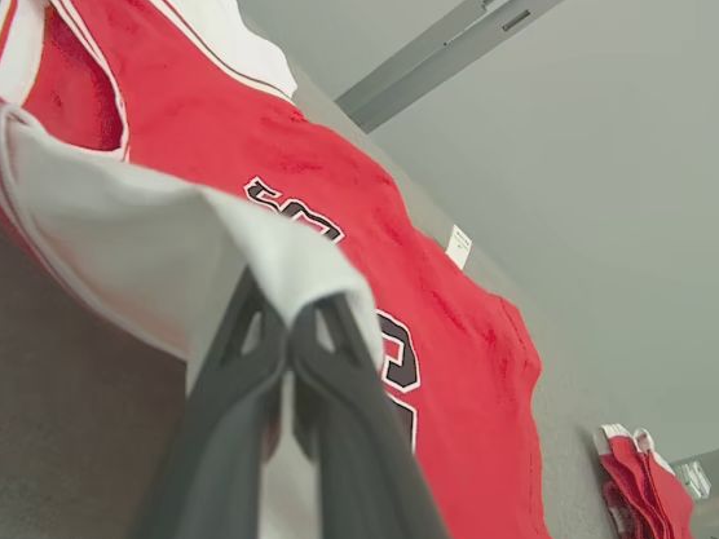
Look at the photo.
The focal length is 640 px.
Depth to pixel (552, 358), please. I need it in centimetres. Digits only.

64.6

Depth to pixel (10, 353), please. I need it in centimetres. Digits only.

20.5

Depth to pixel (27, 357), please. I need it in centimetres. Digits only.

21.0

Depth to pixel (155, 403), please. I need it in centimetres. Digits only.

24.4

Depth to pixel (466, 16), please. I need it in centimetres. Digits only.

77.9

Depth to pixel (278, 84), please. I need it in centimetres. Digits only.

42.3

